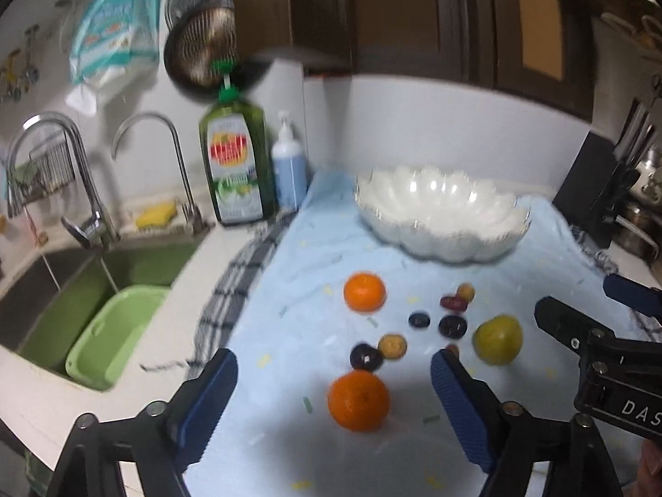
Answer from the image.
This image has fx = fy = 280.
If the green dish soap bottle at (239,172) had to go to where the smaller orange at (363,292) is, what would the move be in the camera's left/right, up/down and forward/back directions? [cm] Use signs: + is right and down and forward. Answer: (18.5, 18.5, -13.2)
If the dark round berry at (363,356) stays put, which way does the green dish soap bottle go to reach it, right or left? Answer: right
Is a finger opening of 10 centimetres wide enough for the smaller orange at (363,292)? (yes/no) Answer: yes
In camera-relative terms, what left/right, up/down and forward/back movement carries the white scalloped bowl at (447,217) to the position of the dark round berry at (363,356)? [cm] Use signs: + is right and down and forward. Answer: (-17.7, 17.2, -23.3)
